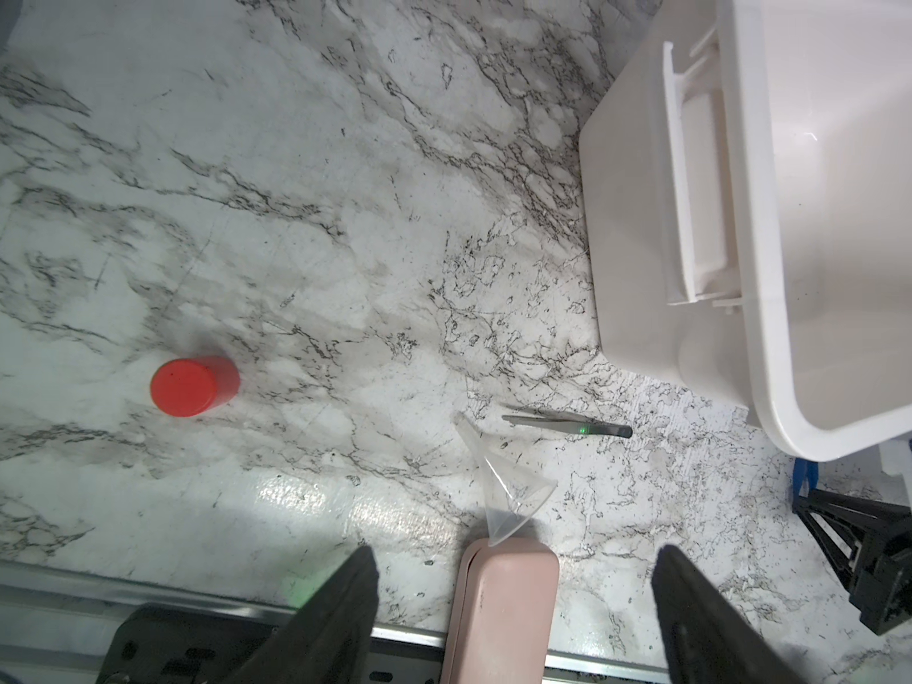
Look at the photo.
Hit the lid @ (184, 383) sideways toward the farthest side edge of the frame. Which way is that, right or left? right
If this photo were cut into a left photo and a right photo, which one, left or right, would the lid mostly be missing from? right
